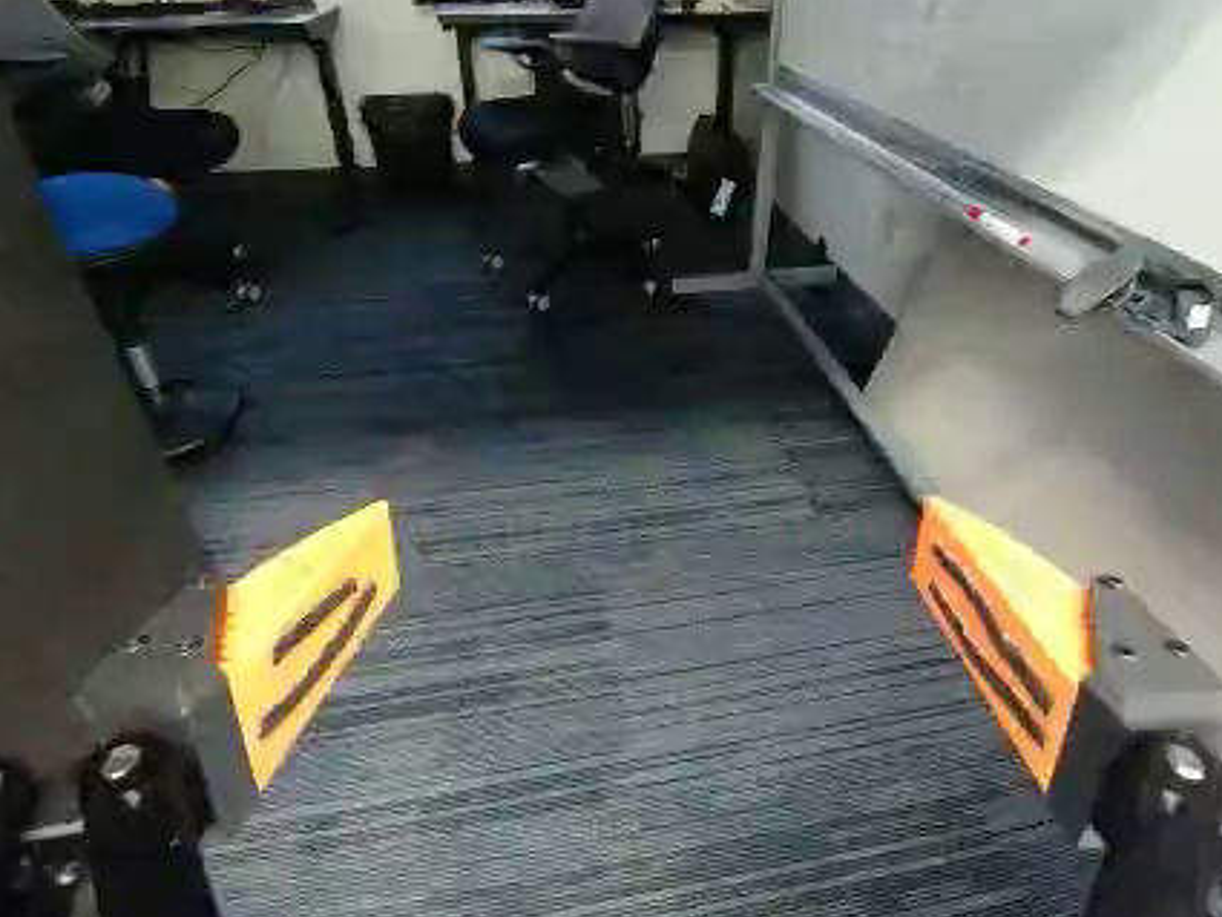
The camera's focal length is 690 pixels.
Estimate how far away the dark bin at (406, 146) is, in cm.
278.1
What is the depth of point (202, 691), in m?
0.113
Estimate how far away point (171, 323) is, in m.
2.014
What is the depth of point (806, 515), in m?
1.390
